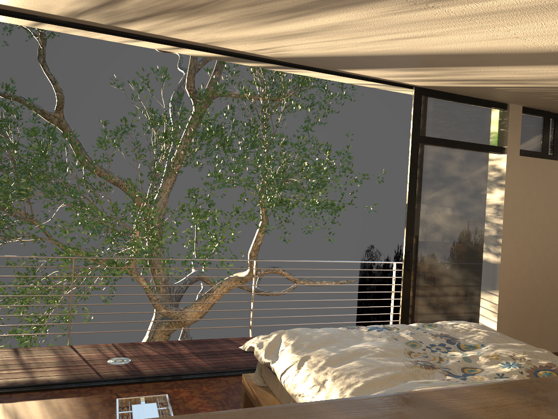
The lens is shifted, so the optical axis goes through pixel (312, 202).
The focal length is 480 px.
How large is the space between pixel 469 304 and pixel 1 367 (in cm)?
395

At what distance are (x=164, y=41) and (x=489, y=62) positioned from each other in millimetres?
2258

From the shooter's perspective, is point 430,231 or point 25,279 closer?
point 430,231

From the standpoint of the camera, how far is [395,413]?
89 cm

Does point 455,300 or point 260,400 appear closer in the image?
point 260,400

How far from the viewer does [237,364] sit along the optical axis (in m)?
3.98

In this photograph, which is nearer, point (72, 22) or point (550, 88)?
point (72, 22)

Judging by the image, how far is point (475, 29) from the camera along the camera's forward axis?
84.0 inches

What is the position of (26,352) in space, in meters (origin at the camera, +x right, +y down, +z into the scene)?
(-2.34, 1.23, 3.94)

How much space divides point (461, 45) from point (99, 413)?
9.81ft

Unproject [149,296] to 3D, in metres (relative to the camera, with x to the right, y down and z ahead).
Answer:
(-3.57, 2.05, 10.49)

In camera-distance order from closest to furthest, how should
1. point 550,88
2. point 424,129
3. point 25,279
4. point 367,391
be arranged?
point 367,391 < point 550,88 < point 424,129 < point 25,279

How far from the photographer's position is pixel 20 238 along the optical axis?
9.47 meters

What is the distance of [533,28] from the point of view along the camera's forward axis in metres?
2.01

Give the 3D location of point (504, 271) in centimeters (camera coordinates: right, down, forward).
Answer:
(187, 68, 471)

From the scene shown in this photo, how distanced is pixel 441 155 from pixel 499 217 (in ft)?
2.98

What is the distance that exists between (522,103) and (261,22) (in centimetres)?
307

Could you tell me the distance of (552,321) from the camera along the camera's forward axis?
497 cm

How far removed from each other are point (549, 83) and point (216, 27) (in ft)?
7.37

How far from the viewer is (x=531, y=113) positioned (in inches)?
191

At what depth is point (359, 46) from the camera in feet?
9.36

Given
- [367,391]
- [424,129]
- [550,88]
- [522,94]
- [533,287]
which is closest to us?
[367,391]

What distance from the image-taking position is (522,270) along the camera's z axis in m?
4.80
